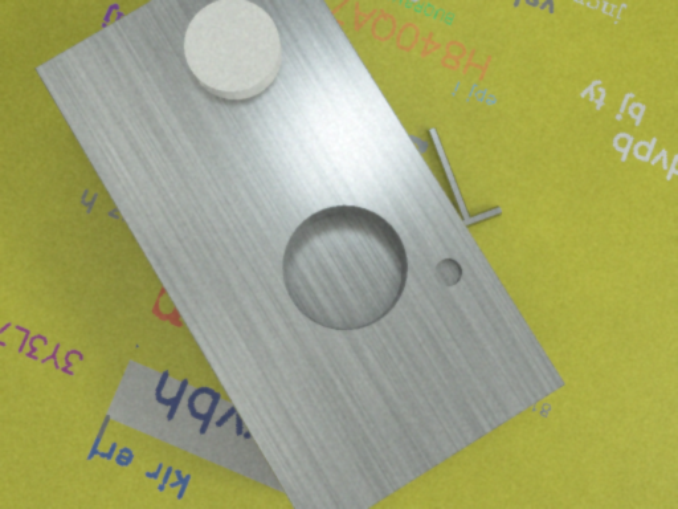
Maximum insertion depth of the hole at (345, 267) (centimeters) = 2
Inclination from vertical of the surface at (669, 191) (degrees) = 90
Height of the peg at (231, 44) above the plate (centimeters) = 1
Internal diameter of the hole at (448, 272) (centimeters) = 1
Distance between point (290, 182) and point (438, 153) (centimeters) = 8
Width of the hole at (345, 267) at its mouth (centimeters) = 4
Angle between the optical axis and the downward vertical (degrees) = 5
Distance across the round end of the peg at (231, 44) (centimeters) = 3
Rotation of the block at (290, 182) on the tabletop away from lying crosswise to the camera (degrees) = 59
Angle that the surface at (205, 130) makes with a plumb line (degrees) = 90
